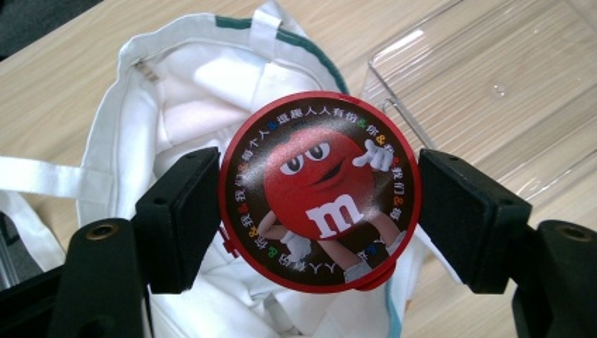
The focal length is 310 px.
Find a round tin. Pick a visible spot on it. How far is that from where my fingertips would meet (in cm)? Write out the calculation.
Where the fingertips would meet: pixel (326, 186), depth ≈ 11.2 cm
Round tin: pixel (320, 180), depth ≈ 9.6 cm
Ahead = object depth − fingertip depth = 9.6 − 11.2 = -1.6 cm
Right of the fingertips ≈ -0.3 cm
Down from the fingertips ≈ -0.3 cm
Straight-line distance = √(ahead² + right² + down²) = √((-1.6)² + (-0.3)² + (-0.3)²) = 1.7 cm
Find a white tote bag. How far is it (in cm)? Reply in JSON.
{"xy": [210, 66], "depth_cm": 28.9}
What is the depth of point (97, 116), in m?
0.234
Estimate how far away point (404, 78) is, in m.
0.320
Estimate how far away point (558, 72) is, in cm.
31.4
